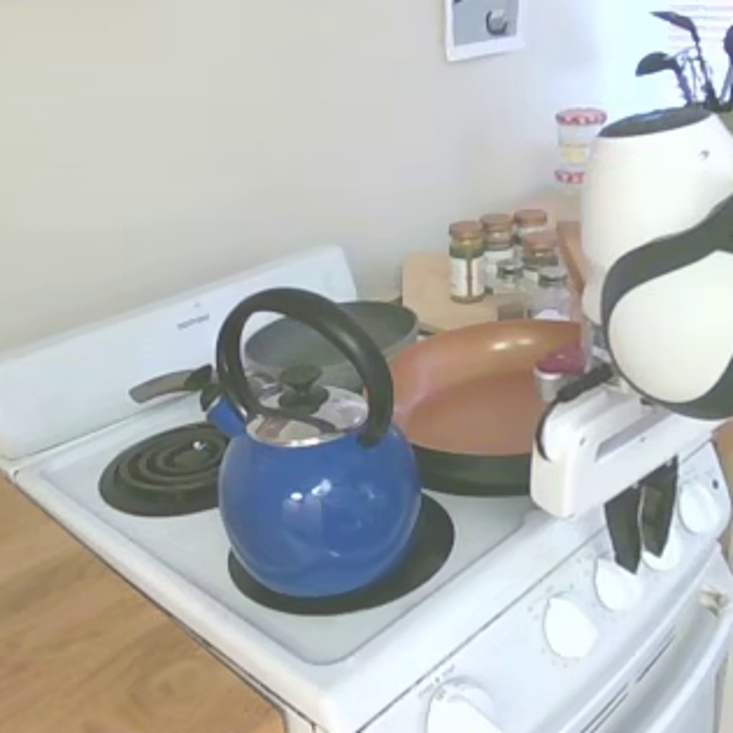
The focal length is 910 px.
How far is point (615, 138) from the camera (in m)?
0.547
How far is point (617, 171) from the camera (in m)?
0.548
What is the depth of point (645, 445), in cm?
63.9
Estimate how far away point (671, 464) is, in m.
0.681
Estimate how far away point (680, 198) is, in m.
0.541
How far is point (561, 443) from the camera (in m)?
0.592
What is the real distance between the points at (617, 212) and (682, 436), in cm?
19.9
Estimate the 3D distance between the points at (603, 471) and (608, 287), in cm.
17.6
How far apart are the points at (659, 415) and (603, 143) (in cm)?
20.3
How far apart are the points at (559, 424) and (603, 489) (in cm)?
6.6
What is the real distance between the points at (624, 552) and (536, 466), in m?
0.137
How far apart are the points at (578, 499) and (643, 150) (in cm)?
23.2
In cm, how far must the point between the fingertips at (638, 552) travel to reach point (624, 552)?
2.7
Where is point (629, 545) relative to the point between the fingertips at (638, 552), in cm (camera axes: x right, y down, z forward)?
-1.5, -1.3, -3.1
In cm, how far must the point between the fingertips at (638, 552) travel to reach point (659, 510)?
4.3
